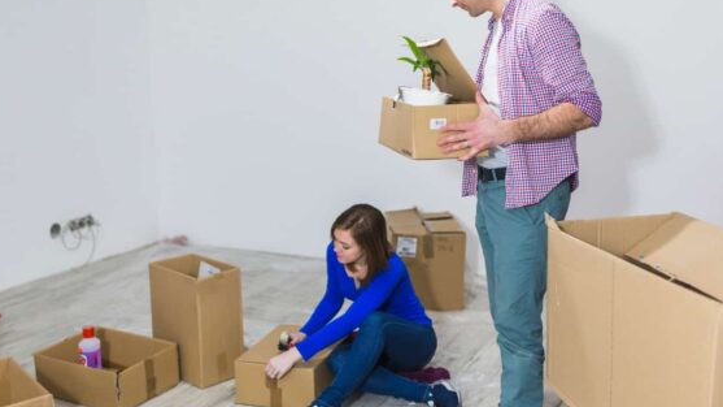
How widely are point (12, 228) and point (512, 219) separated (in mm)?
2686

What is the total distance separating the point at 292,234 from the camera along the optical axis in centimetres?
426

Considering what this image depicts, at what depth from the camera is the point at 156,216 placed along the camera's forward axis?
15.2 feet

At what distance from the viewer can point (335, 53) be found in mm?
3949

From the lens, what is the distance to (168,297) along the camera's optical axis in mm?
2645

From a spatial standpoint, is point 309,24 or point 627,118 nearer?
point 627,118

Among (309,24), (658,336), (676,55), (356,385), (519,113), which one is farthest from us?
(309,24)

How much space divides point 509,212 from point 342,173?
87.0 inches

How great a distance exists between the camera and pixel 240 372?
8.10 ft

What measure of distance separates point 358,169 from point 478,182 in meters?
2.02

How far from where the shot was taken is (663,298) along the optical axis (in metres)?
1.31

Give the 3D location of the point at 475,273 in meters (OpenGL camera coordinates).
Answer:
(0.54, -0.33, -3.81)

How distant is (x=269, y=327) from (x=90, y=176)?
5.03 ft

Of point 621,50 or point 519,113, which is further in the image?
point 621,50

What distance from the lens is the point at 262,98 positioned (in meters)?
4.20

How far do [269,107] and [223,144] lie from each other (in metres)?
0.36

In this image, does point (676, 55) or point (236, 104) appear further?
point (236, 104)

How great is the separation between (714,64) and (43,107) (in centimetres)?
296

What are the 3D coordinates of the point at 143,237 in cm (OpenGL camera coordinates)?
(-122, -19, -453)

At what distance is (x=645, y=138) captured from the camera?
3.33 meters

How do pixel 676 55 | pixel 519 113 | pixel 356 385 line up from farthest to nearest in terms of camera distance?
pixel 676 55 > pixel 356 385 > pixel 519 113

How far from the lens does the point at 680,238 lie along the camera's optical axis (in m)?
1.69

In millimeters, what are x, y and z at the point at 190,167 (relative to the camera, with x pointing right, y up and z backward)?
(-952, 202, -4493)
